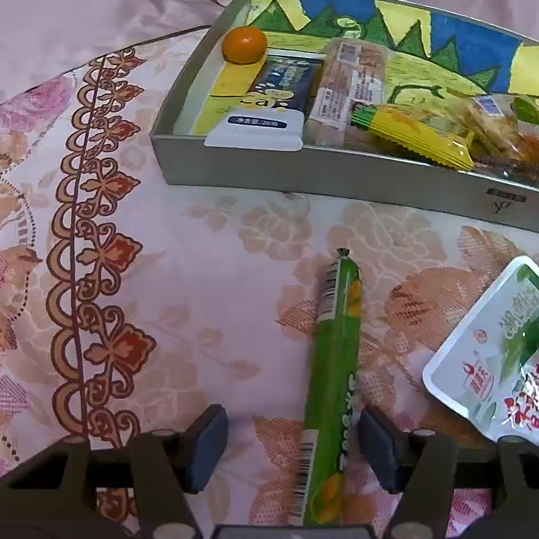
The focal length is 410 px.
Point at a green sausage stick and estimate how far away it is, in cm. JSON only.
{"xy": [316, 504], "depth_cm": 13.6}
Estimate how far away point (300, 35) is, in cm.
29.8
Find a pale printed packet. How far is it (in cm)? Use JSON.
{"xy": [526, 366], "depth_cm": 16.9}
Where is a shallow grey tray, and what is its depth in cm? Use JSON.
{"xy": [319, 171], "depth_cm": 19.2}
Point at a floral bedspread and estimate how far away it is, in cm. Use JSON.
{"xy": [40, 292], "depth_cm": 17.2}
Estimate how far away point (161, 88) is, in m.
0.25
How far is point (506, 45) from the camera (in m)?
0.30
